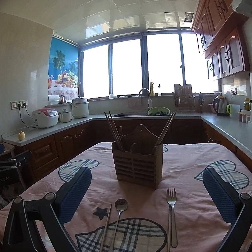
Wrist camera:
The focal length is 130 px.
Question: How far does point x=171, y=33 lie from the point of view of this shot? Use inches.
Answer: 74.2 inches

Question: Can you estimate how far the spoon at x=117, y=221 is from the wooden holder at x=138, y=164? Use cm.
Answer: 17.9 centimeters

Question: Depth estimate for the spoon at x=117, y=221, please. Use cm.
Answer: 25.9 centimeters

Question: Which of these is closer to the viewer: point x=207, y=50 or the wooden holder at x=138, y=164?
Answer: the wooden holder at x=138, y=164

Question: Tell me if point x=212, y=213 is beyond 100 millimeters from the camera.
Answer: yes

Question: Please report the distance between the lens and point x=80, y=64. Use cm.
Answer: 250.2 centimeters

